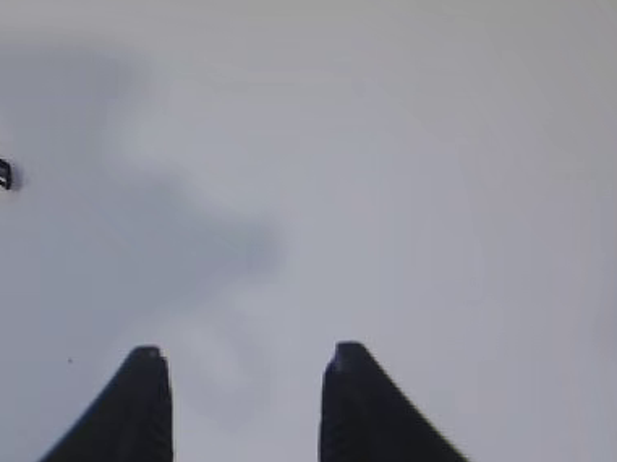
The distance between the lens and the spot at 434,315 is 0.402 m.
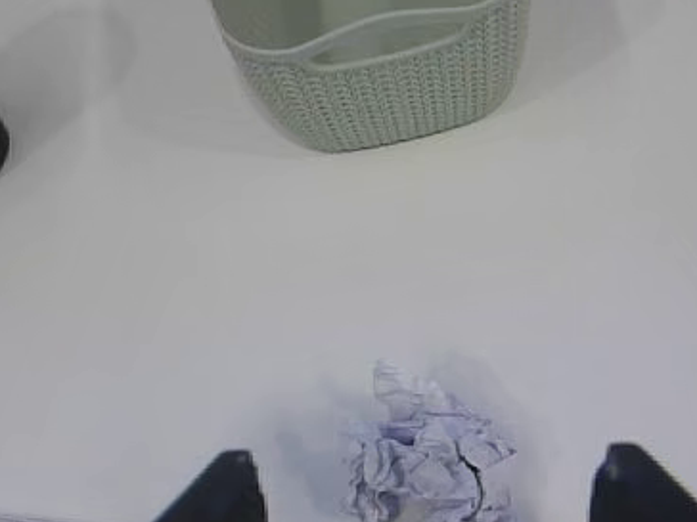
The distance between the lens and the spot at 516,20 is 0.430 m.
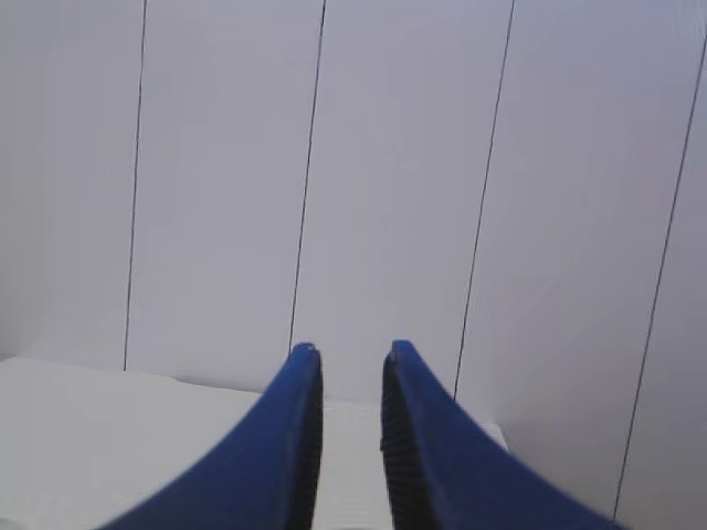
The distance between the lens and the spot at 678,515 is 1.240 m.
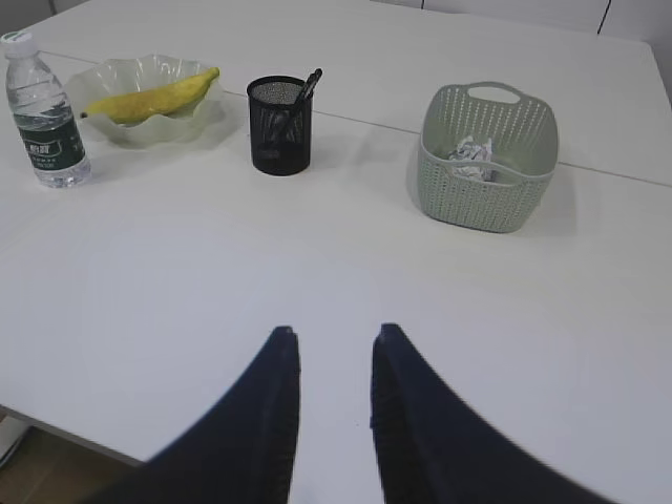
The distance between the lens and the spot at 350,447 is 0.404 m.
